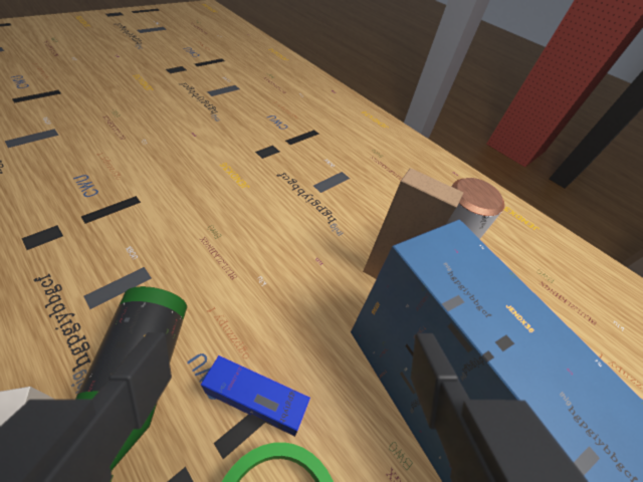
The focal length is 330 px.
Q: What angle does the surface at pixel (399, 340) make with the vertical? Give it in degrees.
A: 0°
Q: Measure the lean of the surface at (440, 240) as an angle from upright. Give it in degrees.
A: 90°
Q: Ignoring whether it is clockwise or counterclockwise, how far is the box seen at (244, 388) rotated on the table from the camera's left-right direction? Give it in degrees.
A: 21°
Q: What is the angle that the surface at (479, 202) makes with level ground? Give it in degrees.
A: 1°
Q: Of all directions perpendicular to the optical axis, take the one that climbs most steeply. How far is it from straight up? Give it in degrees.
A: 50°
